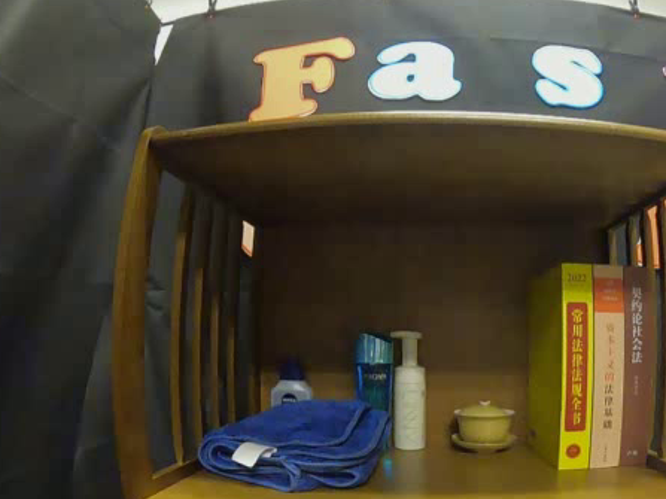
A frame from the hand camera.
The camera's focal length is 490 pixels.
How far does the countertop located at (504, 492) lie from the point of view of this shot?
Approx. 0.415 m
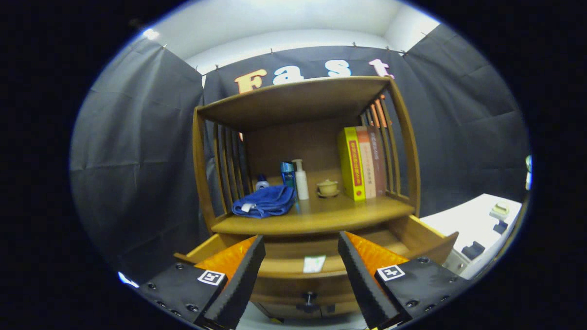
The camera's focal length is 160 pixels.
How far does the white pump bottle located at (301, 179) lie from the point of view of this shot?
Approx. 0.664 m
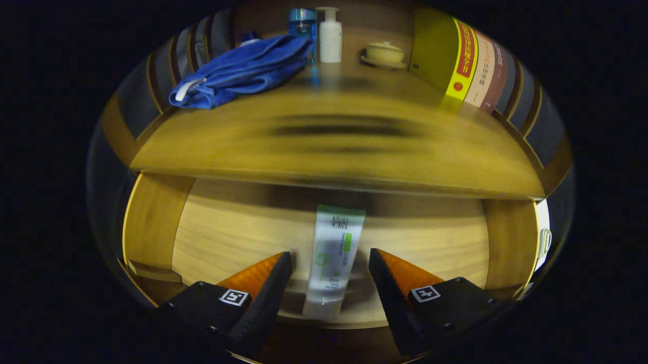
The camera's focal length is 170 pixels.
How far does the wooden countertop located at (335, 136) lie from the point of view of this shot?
Approx. 0.102 m
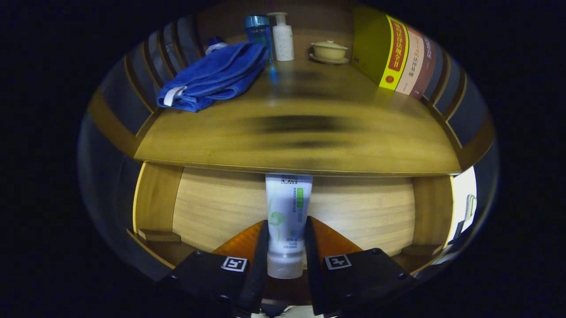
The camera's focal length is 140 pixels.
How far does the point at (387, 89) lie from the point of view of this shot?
Approx. 0.200 m
